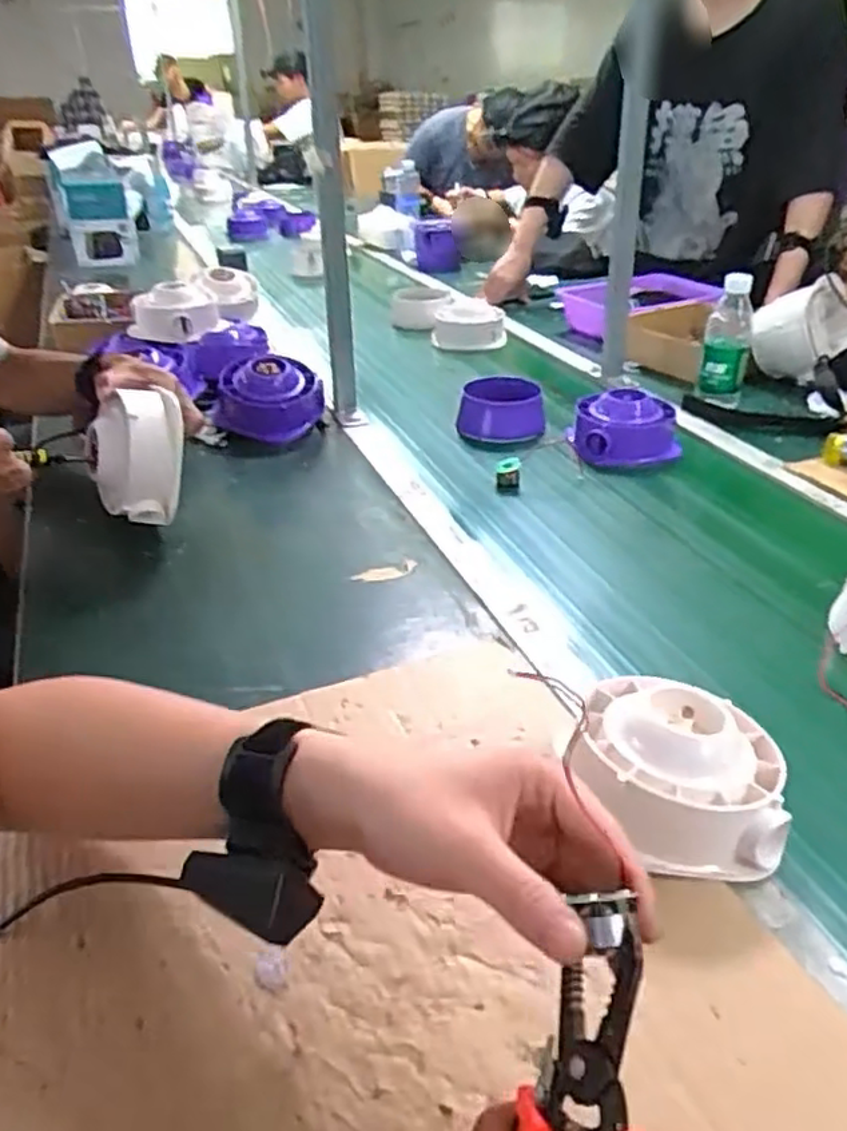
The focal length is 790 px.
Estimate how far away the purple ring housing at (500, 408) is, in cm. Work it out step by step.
Endpoints: (456, 416), (545, 416)
Physical size ≈ 12.3 cm
Apparent size = 545 - 456 = 89 px
Depth = focal length × physical size / apparent size = 790 × 12.3 / 89 = 109.2 cm
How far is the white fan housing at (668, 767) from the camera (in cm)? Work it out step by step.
Endpoints: (574, 771), (787, 771)
Physical size ≈ 13.6 cm
Apparent size = 787 - 574 = 213 px
Depth = focal length × physical size / apparent size = 790 × 13.6 / 213 = 50.4 cm
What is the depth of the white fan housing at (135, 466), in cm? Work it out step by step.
Endpoints: (135, 389), (135, 523)
Physical size ≈ 13.5 cm
Apparent size = 523 - 389 = 134 px
Depth = focal length × physical size / apparent size = 790 × 13.5 / 134 = 79.6 cm
